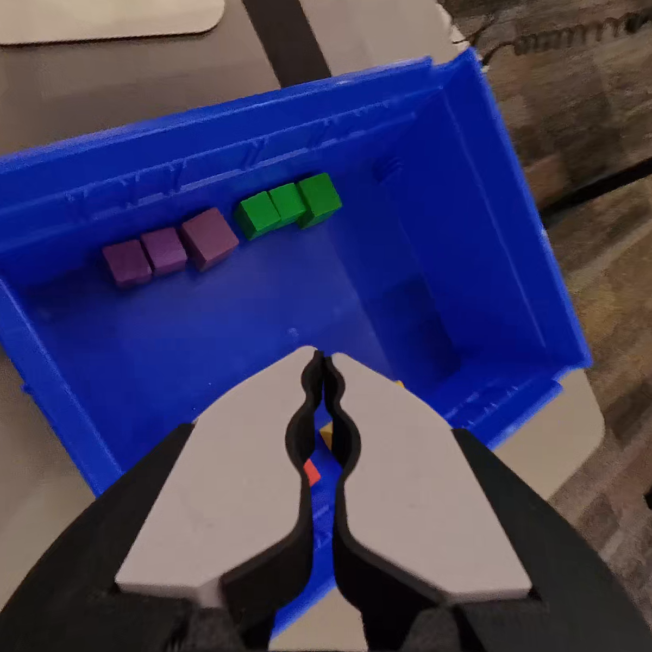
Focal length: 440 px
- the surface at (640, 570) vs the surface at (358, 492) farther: the surface at (640, 570)
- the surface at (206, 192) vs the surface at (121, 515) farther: the surface at (206, 192)
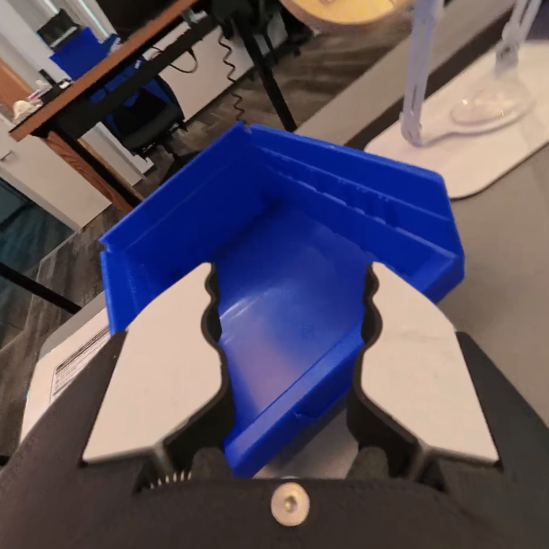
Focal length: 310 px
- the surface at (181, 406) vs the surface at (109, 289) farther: the surface at (109, 289)
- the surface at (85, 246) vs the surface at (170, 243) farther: the surface at (85, 246)
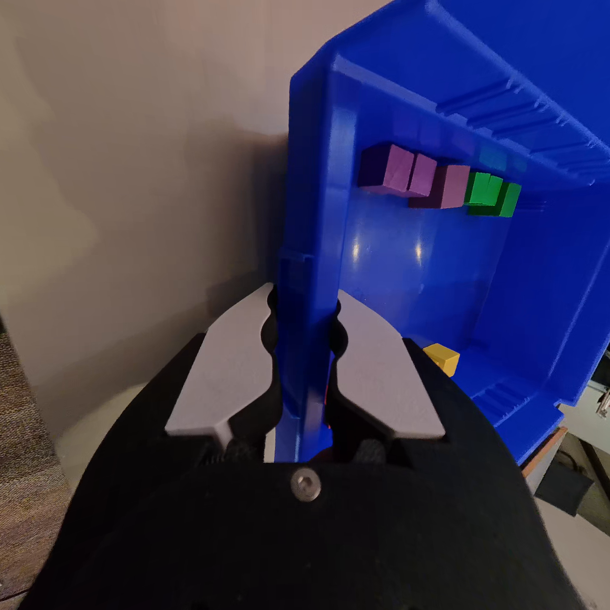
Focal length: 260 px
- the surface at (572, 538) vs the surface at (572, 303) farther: the surface at (572, 538)
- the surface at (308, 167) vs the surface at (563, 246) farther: the surface at (563, 246)
